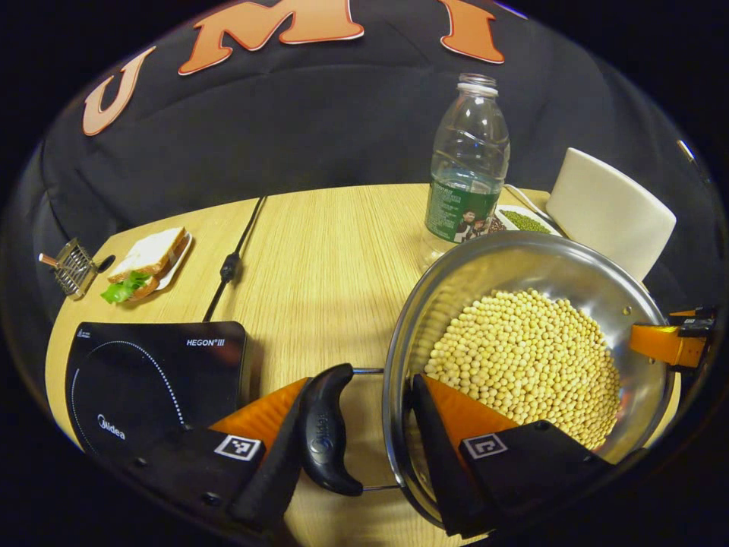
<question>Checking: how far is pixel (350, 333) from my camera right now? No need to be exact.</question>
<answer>8 in.</answer>
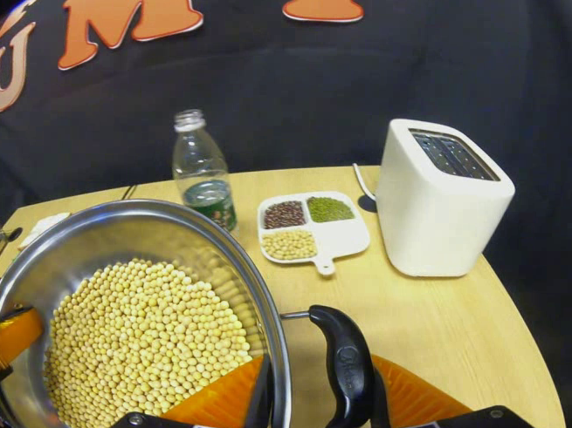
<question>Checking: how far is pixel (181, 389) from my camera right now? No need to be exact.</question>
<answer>5 in.</answer>
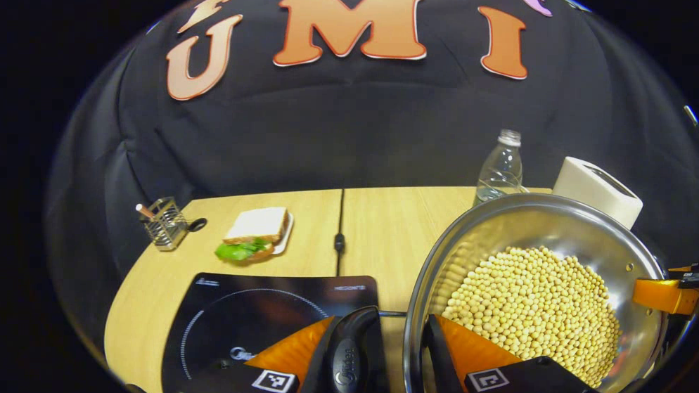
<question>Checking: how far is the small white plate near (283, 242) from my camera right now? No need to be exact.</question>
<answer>14 in.</answer>
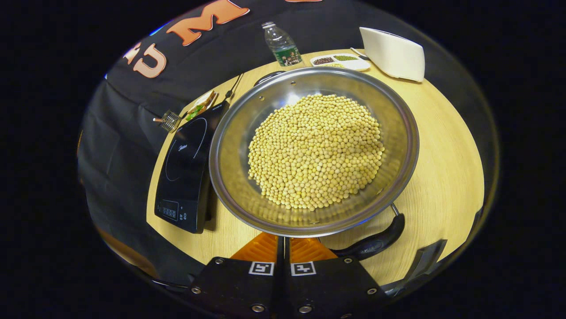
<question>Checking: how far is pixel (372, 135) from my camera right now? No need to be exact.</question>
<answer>6 in.</answer>
